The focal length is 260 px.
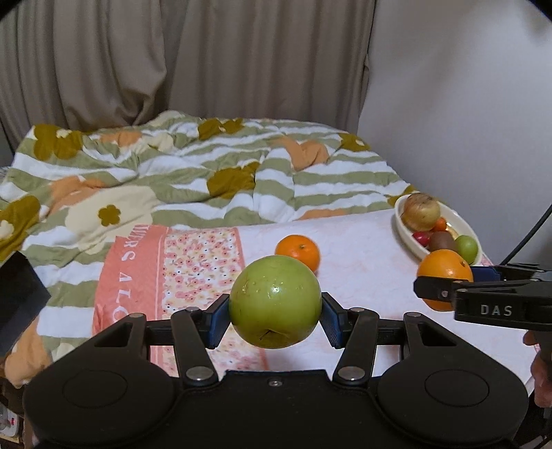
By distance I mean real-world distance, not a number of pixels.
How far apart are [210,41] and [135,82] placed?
1.380 ft

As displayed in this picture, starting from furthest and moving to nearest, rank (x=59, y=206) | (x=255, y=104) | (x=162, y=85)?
1. (x=255, y=104)
2. (x=162, y=85)
3. (x=59, y=206)

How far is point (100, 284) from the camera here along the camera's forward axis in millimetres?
264

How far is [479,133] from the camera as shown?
2.219 feet

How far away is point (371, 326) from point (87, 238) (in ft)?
2.306

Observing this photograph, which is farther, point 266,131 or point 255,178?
point 266,131

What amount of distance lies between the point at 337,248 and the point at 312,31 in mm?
1296

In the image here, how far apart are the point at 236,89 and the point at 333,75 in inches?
22.42

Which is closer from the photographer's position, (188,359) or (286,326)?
(188,359)

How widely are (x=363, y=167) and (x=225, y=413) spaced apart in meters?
1.031

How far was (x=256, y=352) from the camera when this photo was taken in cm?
25.3

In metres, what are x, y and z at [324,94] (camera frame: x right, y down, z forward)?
(0.288, -0.877, 1.347)

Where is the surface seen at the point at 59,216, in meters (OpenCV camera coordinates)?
(-0.617, -0.070, 0.540)

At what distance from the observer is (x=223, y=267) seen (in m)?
0.329

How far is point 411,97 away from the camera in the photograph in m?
0.950

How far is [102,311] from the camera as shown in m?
0.239

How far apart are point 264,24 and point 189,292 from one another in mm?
1317

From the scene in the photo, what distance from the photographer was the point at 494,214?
27.14 inches

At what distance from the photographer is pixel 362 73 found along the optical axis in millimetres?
1160

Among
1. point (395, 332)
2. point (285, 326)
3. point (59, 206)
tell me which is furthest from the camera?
point (59, 206)

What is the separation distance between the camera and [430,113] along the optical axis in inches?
34.51

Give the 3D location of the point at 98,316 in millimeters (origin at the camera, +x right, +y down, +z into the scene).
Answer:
(-199, 84, 231)

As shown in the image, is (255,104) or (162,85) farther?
(255,104)
